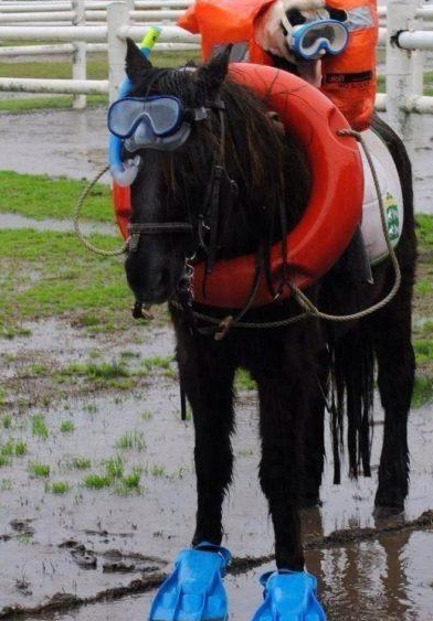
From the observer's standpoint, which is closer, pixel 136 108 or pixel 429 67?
pixel 136 108

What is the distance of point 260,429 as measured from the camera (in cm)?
429

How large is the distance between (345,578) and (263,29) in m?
1.87

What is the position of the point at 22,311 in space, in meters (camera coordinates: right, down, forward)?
(-1.11, 0.01, 8.07)

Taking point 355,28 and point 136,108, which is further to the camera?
point 355,28

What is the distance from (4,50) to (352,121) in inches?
439

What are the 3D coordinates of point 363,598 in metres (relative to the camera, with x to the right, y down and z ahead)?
(0.47, 0.91, 4.50)

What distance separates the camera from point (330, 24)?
4808 mm

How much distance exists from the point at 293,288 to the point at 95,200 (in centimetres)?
751

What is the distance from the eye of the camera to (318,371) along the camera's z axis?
4818mm

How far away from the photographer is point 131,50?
152 inches

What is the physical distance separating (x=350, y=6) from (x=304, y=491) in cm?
178

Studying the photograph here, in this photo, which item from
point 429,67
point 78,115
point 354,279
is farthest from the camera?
point 429,67

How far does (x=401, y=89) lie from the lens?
8.54 metres

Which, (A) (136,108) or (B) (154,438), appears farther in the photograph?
(B) (154,438)

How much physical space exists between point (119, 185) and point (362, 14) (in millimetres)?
1506

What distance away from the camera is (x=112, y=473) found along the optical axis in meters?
5.52

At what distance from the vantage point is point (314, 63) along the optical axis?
16.0 feet

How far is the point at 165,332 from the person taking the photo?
7.73 meters

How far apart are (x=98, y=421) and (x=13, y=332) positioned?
5.16 ft

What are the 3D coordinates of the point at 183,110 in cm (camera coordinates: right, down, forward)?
(-9, -53, 372)

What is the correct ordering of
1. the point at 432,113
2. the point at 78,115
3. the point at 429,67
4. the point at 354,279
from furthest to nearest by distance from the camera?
1. the point at 429,67
2. the point at 78,115
3. the point at 432,113
4. the point at 354,279

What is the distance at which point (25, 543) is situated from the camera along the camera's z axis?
4.87m
